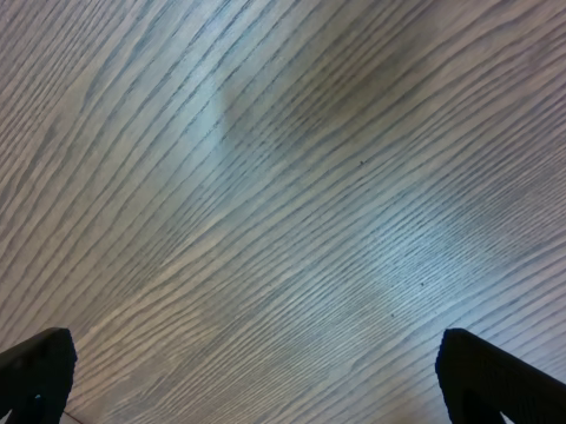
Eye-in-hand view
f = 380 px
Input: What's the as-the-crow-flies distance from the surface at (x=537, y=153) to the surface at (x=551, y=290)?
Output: 106 millimeters
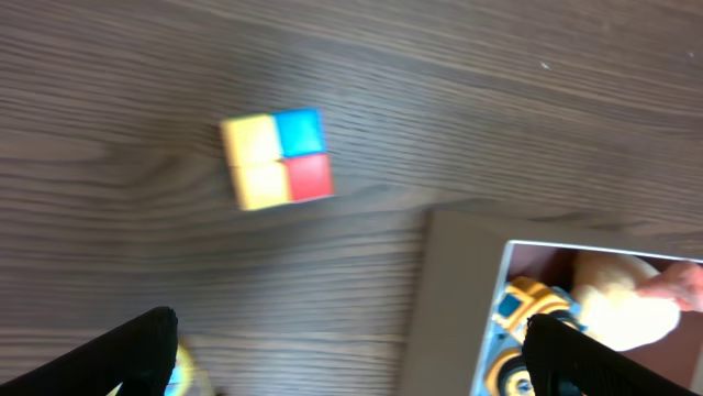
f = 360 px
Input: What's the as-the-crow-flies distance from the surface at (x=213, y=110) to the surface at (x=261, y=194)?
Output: 76 millimeters
